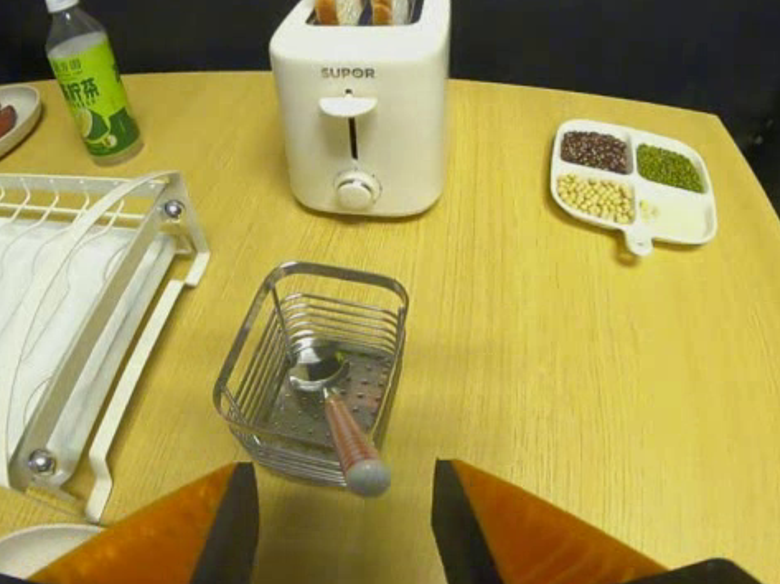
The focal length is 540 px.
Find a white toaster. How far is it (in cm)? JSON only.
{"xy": [357, 73], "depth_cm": 33.4}
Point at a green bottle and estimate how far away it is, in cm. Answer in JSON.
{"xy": [78, 43], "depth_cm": 41.4}
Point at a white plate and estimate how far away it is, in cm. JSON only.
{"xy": [27, 551], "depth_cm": 23.5}
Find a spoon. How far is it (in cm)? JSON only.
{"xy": [319, 362], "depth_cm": 32.2}
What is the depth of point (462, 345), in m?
0.35
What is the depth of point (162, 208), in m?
0.35
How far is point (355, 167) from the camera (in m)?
0.39
